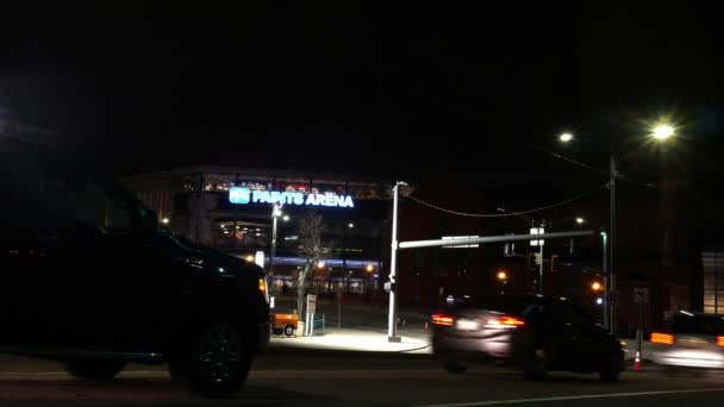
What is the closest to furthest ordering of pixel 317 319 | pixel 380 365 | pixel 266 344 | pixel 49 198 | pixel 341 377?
pixel 49 198, pixel 266 344, pixel 341 377, pixel 380 365, pixel 317 319

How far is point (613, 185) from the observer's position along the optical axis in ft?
106

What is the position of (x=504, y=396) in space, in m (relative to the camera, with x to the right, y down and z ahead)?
(1.67, 2.28, 9.95)

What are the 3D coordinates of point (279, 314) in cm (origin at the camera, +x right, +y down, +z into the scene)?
(-411, 553, 4206)

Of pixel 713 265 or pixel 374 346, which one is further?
pixel 713 265

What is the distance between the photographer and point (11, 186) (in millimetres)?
6793

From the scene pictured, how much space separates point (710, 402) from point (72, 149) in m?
7.89

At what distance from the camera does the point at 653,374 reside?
63.2ft

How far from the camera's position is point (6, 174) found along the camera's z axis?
6824 mm

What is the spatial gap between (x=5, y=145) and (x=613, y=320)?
33900 mm

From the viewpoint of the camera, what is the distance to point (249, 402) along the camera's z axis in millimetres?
8094

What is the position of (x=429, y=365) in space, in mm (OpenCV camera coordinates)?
(1335, 3226, 16797)

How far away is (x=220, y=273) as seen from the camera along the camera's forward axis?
800cm

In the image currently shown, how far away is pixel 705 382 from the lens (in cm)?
1455

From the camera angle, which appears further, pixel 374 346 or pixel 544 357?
pixel 374 346

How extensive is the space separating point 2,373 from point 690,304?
53930 millimetres

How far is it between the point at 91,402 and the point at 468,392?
181 inches

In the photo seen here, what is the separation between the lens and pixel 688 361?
19.5m

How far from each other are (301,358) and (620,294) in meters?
50.6

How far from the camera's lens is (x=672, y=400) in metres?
10.3

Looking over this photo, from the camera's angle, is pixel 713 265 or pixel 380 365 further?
pixel 713 265

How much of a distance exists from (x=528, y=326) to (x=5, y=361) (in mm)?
7789

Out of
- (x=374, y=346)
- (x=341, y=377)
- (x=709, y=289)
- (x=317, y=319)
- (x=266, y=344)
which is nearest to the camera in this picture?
(x=266, y=344)
